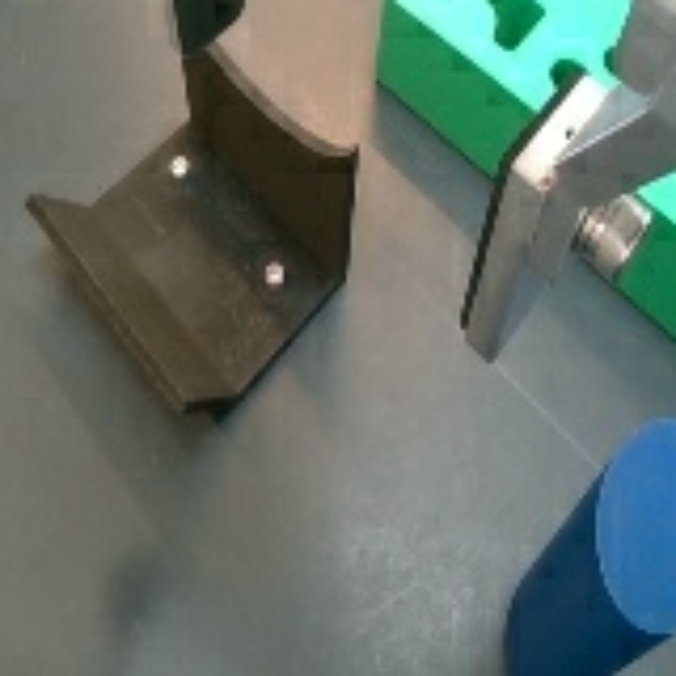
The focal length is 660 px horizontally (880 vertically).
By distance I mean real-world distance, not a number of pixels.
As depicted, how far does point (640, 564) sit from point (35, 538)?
0.235m

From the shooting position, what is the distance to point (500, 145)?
35.9cm

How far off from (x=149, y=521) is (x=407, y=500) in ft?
0.375

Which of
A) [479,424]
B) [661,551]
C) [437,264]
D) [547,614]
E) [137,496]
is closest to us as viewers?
[661,551]

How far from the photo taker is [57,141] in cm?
37.1

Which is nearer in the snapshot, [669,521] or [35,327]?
[669,521]

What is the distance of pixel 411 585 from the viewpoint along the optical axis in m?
0.287

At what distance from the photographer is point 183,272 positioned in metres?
0.333

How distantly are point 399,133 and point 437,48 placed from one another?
46 millimetres

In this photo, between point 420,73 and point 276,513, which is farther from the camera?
point 420,73

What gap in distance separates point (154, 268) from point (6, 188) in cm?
10.1

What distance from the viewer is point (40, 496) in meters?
0.291

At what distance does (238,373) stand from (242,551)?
62 millimetres

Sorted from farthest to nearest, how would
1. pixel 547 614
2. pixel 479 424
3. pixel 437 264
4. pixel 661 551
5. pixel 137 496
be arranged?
pixel 437 264 > pixel 479 424 > pixel 137 496 > pixel 547 614 > pixel 661 551

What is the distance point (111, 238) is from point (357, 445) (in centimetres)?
14.9

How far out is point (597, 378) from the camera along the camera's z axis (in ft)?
1.084

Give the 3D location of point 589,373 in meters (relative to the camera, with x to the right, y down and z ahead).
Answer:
(0.123, 0.013, 0.331)

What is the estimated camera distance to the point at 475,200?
14.54 inches

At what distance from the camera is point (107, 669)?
26.6cm

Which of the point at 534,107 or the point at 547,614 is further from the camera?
the point at 534,107

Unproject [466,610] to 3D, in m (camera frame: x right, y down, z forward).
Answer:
(0.054, 0.085, 0.284)

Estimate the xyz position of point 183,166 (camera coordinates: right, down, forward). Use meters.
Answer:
(-0.084, -0.070, 0.351)

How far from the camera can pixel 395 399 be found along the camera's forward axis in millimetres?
320
